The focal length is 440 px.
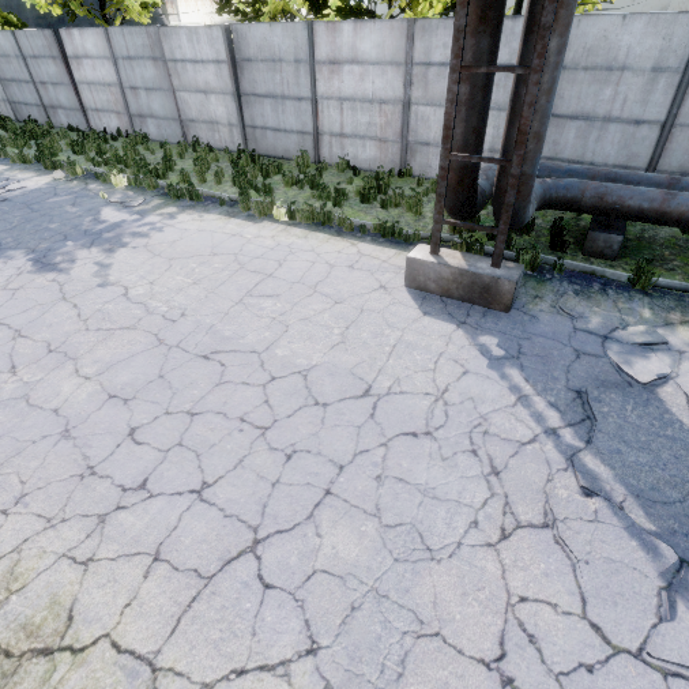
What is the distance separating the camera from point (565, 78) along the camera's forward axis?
363 inches

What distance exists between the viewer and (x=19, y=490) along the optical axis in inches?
177

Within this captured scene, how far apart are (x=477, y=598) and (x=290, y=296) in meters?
5.09

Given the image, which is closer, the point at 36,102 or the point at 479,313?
the point at 479,313

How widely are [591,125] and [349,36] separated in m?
6.38

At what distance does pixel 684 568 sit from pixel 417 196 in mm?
8395

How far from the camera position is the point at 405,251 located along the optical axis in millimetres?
8623

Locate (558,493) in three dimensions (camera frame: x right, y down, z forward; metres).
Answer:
(2.07, 1.43, 4.36)

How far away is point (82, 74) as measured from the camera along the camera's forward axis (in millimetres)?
16427

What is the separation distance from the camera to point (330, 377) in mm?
5775

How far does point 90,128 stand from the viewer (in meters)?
17.9

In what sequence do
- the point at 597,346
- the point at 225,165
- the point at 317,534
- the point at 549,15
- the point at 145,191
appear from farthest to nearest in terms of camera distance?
the point at 225,165
the point at 145,191
the point at 597,346
the point at 549,15
the point at 317,534

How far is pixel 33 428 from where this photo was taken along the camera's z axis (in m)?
5.16

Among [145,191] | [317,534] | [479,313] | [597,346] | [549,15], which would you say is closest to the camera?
[317,534]

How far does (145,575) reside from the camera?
3854mm

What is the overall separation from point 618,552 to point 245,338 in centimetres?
498

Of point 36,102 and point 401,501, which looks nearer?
point 401,501

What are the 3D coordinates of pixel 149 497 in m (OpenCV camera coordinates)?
(-1.98, 1.53, 4.43)

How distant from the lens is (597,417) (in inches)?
200

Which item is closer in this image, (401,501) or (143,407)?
(401,501)

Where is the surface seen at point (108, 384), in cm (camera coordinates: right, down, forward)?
(-314, 52, 573)

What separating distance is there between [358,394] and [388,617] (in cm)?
248

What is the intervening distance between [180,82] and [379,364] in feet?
45.0
